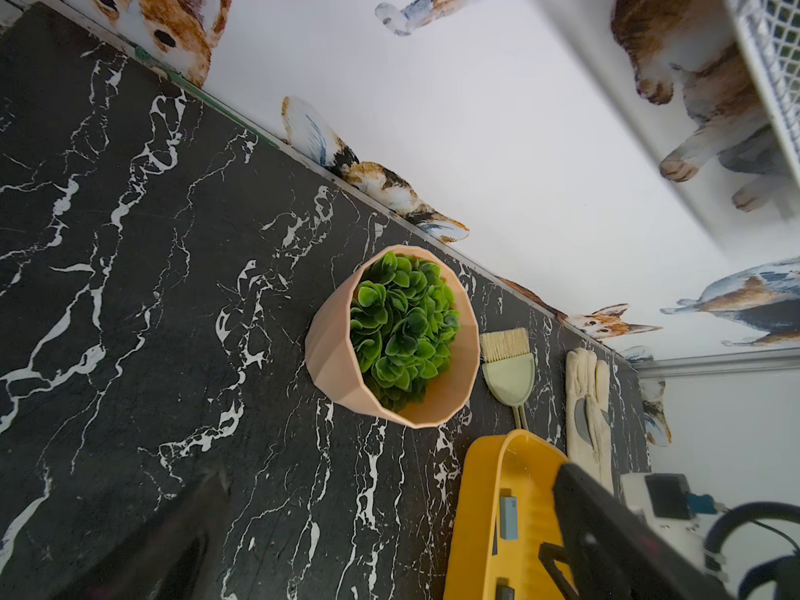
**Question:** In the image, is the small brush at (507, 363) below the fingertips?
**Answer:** no

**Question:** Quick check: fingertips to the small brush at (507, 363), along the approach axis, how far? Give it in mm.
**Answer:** 339

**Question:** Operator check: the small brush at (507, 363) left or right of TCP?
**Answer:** right

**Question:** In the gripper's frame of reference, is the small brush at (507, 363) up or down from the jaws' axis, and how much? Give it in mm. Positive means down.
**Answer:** 224

